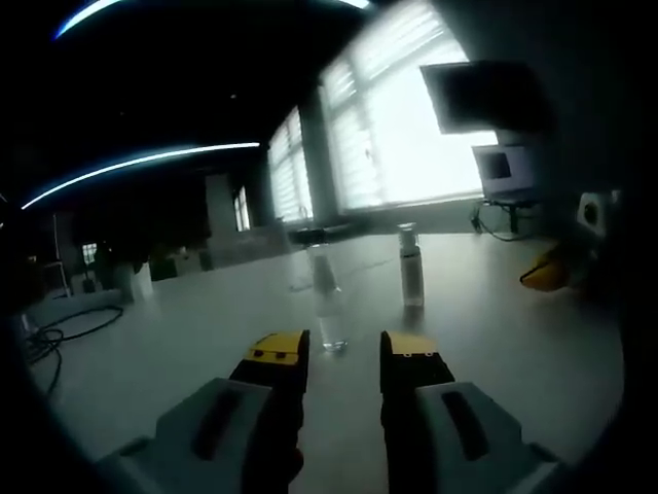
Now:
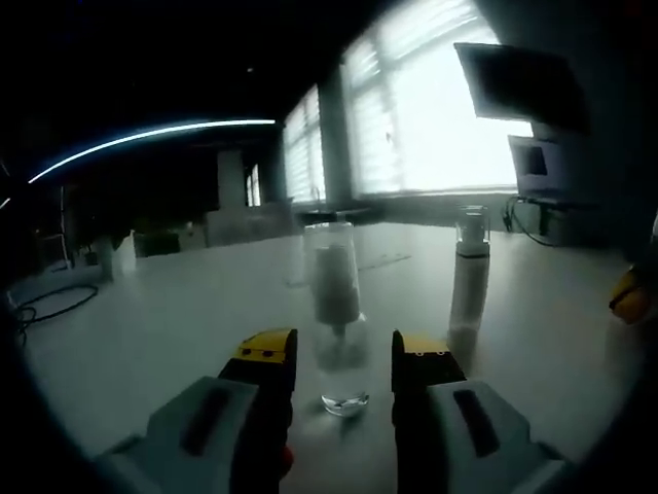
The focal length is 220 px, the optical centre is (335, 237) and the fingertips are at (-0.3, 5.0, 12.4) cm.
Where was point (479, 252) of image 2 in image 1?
[410, 253]
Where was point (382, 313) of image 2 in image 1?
[369, 312]
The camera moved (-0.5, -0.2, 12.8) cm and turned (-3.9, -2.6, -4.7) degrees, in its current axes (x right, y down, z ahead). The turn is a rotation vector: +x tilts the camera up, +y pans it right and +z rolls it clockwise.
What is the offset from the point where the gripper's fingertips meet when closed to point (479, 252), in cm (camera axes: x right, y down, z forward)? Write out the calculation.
Match in image 1: (410, 253)
Lens distortion: too large to triangulate
Depth by eye ≈ 15.6 cm
Right of the camera ≈ 12.1 cm
Down from the camera ≈ 1.2 cm
Offset = (right, down, depth) - fingertips = (12.1, 1.2, 15.6) - (-0.3, 5.0, 12.4) = (12.4, -3.8, 3.2) cm
Between the fingers? no
